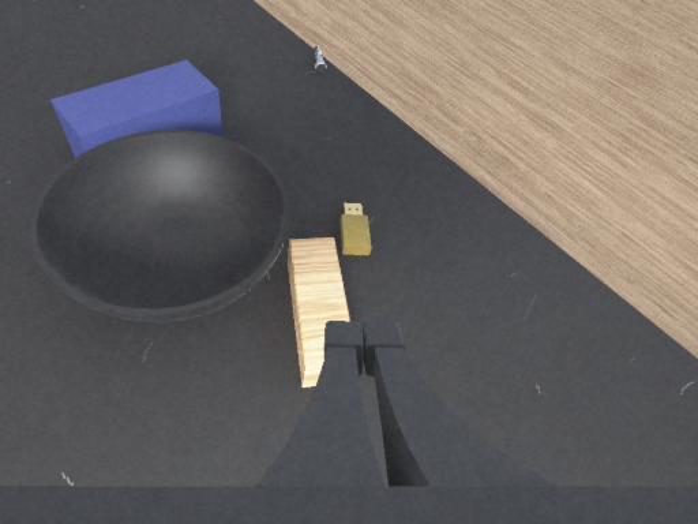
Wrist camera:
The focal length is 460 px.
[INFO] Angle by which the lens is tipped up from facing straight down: 37°
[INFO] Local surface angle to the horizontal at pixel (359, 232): 0°
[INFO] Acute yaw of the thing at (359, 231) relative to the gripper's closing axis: 86°
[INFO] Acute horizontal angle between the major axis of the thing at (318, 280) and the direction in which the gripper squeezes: 80°
